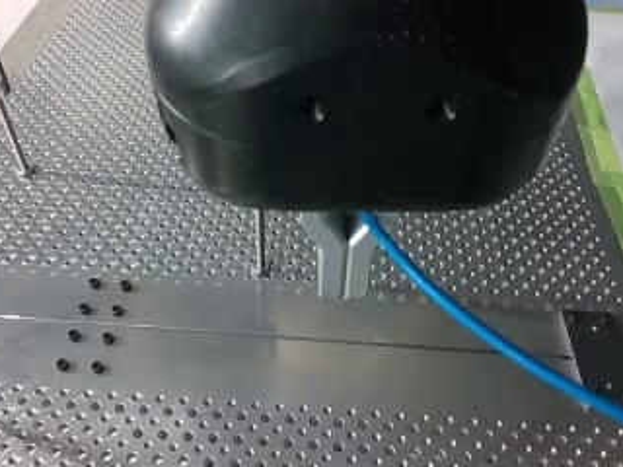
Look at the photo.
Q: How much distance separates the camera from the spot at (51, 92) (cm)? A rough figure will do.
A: ~78 centimetres
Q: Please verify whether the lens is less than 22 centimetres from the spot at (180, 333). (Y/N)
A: N
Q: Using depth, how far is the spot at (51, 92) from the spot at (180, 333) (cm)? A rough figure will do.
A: ~43 centimetres
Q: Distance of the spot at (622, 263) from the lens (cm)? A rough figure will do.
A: ~62 centimetres
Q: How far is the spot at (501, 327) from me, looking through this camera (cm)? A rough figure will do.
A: ~56 centimetres
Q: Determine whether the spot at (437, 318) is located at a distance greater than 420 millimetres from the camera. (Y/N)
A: Y
